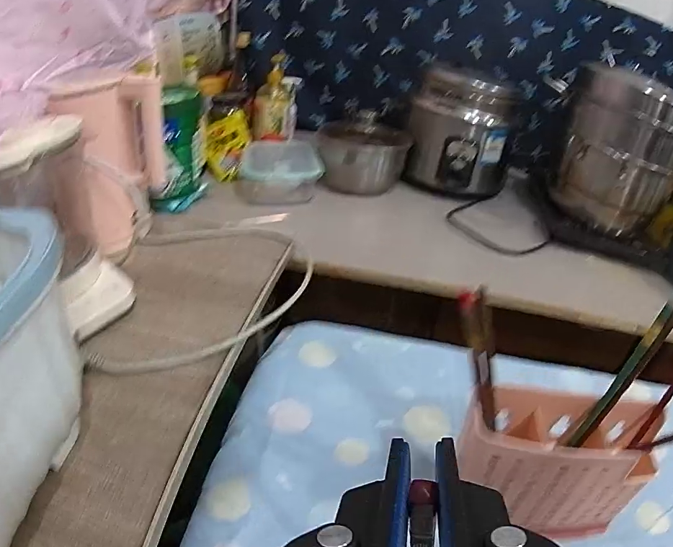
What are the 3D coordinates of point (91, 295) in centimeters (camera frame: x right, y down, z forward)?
(-29.6, 1.5, 47.3)

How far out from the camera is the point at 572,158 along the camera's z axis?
0.754 m

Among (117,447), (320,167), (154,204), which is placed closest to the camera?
(117,447)

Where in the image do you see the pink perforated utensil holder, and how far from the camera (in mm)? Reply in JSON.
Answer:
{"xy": [555, 481], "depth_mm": 288}

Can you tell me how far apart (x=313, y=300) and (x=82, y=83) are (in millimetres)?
562

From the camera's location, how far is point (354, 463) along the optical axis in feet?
1.365

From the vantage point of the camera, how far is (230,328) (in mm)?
481

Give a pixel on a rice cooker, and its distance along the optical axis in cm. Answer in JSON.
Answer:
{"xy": [461, 131], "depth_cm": 80.6}

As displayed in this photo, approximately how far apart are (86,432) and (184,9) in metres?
0.934

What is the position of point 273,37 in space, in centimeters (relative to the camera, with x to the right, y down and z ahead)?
(-19.3, -63.1, 106.1)

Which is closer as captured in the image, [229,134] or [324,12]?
[229,134]

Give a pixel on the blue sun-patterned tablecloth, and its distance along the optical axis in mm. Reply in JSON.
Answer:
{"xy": [292, 445], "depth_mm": 431}

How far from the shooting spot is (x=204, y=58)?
97.5cm

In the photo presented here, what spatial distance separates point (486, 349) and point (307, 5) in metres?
1.039

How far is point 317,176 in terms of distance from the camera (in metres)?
0.780

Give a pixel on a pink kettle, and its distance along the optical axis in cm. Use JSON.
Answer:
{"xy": [119, 156], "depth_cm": 53.5}

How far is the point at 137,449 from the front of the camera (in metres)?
0.343

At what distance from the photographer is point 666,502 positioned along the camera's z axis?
1.152 feet

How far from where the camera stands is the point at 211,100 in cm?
89.1

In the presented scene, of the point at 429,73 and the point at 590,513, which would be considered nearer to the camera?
the point at 590,513

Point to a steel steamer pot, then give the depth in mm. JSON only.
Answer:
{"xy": [630, 156], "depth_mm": 656}

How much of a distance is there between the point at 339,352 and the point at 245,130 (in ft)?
1.939
